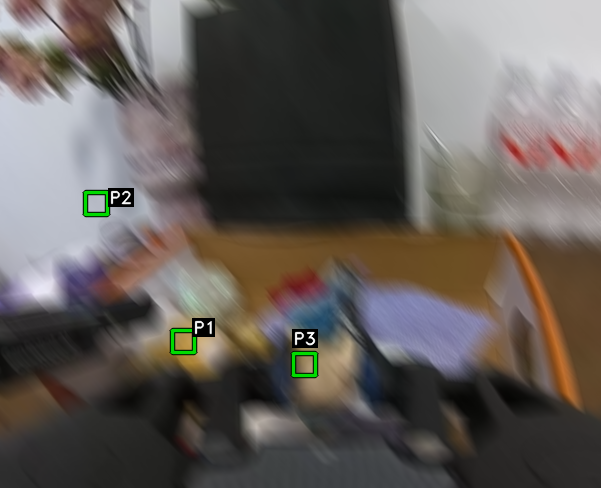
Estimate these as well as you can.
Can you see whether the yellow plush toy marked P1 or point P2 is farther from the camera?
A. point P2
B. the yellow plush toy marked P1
A. point P2
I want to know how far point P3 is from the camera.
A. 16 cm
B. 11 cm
B. 11 cm
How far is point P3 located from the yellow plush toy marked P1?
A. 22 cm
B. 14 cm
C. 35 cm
B. 14 cm
